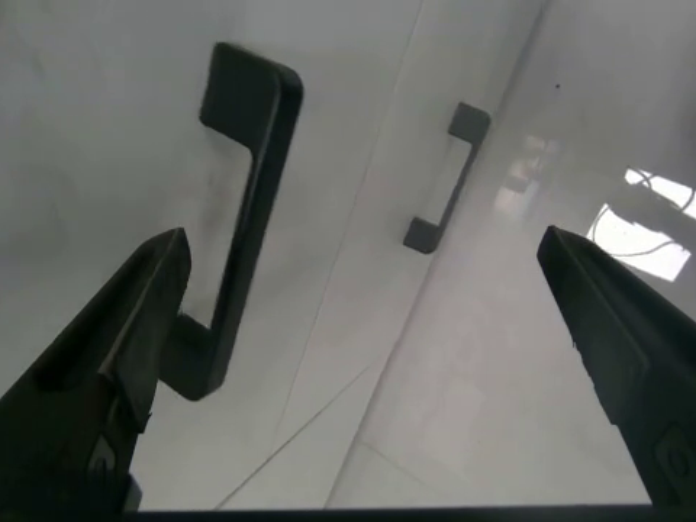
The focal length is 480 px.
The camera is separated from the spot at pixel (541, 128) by 460 millimetres.
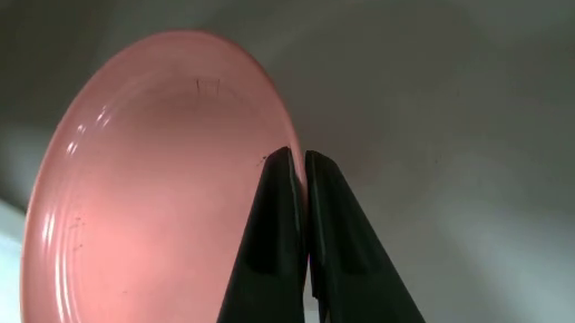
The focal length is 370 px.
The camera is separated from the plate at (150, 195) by 177 millimetres.
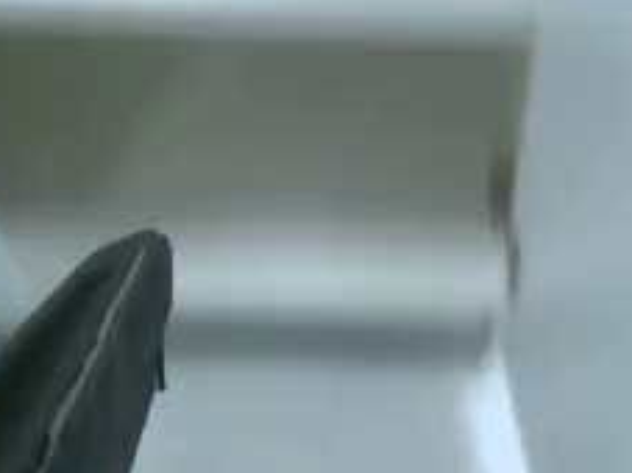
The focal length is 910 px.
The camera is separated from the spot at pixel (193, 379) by 787 millimetres.
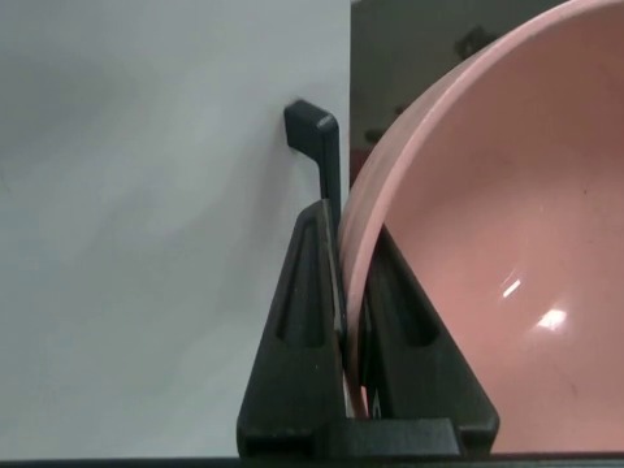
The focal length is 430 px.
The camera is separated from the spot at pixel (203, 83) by 121 millimetres.
